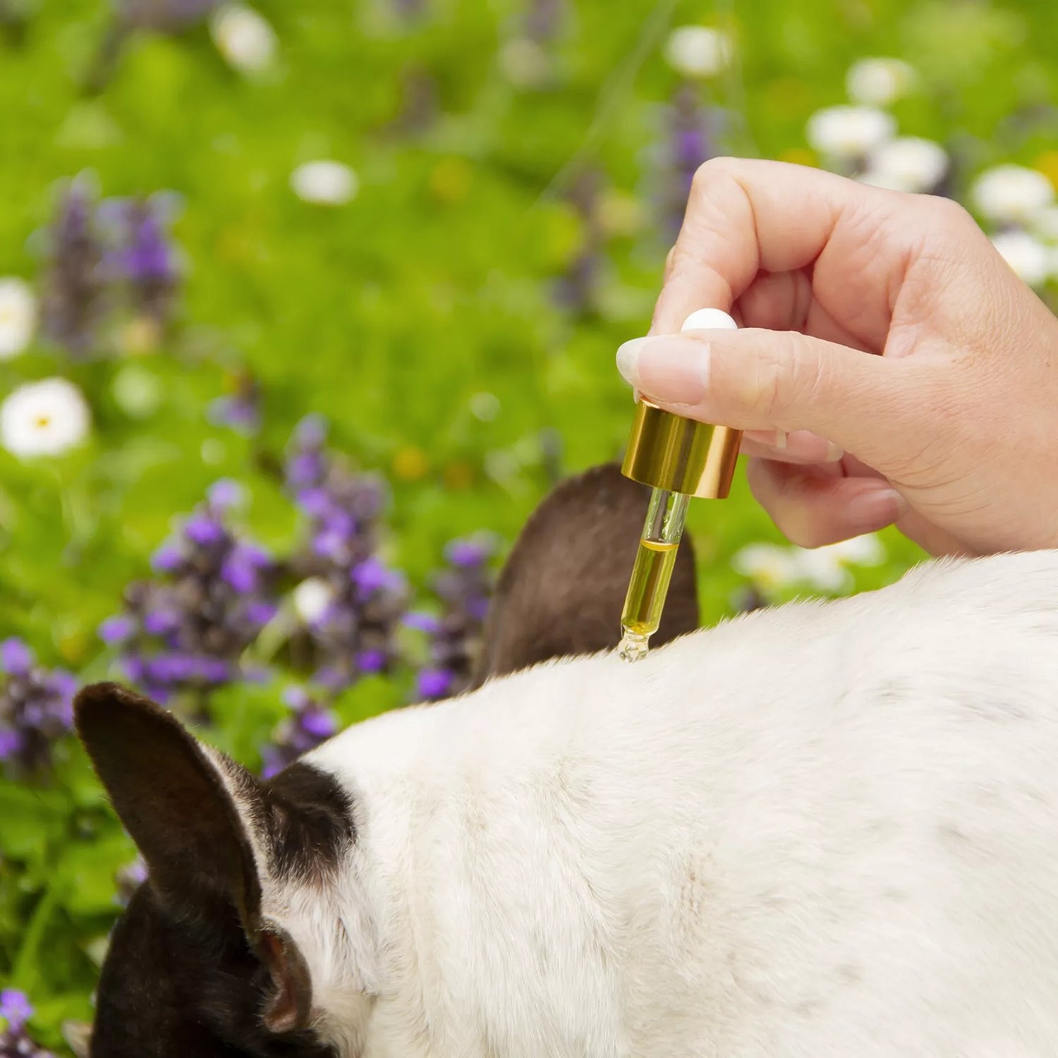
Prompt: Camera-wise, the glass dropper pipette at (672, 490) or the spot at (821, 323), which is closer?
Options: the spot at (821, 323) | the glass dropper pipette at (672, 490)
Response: the glass dropper pipette at (672, 490)

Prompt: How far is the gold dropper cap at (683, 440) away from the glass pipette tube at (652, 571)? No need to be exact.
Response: 3 centimetres

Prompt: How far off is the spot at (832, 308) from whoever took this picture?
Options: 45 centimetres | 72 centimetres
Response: 45 centimetres

